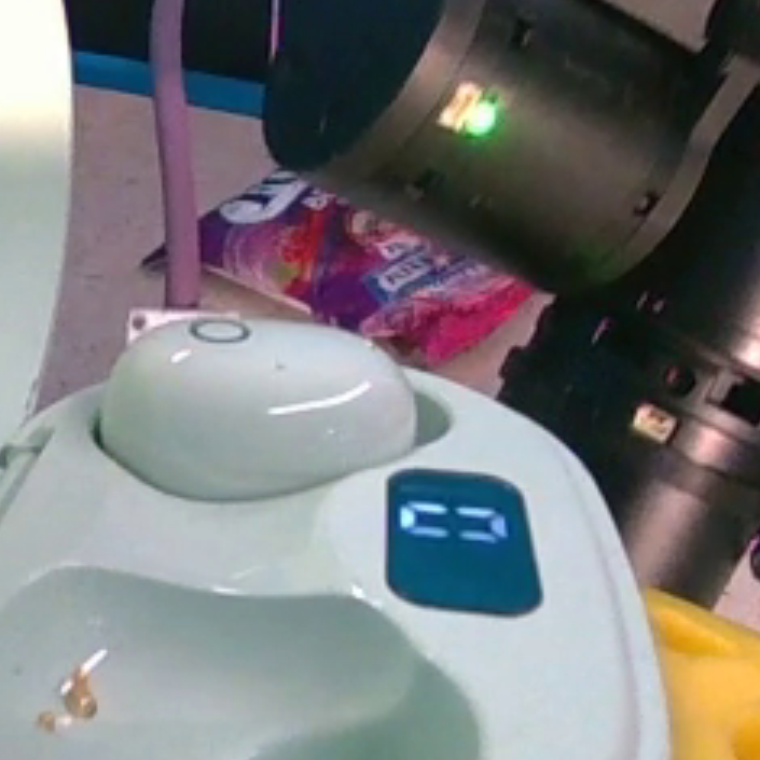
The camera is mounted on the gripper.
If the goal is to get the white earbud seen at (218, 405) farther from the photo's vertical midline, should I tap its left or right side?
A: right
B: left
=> A: right
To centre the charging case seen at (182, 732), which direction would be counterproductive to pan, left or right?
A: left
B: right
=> B: right
